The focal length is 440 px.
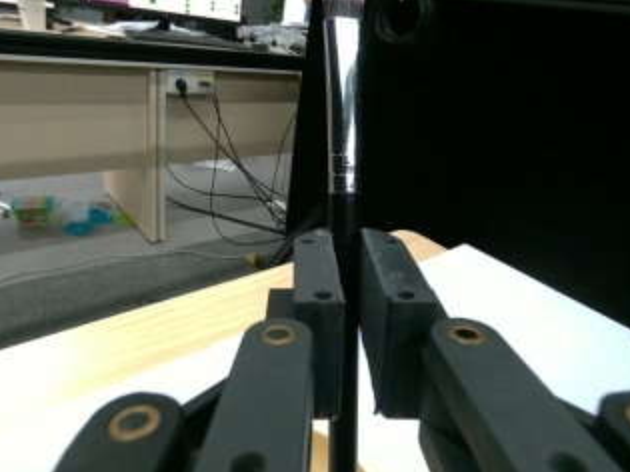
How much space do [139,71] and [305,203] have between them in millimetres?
685

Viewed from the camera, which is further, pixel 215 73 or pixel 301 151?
pixel 215 73

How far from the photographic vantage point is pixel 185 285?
1.550 meters

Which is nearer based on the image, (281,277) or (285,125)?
(281,277)

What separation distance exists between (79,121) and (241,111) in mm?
568

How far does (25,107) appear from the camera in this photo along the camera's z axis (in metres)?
1.249

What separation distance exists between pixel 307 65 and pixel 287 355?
1.304 m

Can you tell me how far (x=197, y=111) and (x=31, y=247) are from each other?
31.80 inches

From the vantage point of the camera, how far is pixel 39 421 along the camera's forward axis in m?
0.272

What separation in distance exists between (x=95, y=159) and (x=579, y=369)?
1.478m

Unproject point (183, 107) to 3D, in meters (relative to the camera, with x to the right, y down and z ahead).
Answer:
(-0.466, -0.455, 1.522)

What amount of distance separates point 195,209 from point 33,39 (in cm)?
126.2

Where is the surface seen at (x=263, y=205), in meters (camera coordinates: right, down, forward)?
(-0.261, -0.155, 2.174)

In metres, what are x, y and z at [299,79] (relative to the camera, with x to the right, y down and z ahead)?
(-0.065, -0.631, 1.744)

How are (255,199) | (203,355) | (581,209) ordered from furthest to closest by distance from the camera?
(255,199)
(581,209)
(203,355)

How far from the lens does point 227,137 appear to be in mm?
1642

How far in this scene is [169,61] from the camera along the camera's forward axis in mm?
966

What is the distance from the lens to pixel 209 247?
1.782 meters

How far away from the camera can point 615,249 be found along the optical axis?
2.964 ft

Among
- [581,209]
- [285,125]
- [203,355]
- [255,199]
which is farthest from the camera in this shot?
[255,199]

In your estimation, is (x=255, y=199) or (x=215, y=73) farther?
(x=255, y=199)

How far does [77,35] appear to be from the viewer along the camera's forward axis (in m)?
0.862

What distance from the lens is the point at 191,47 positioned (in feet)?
3.277
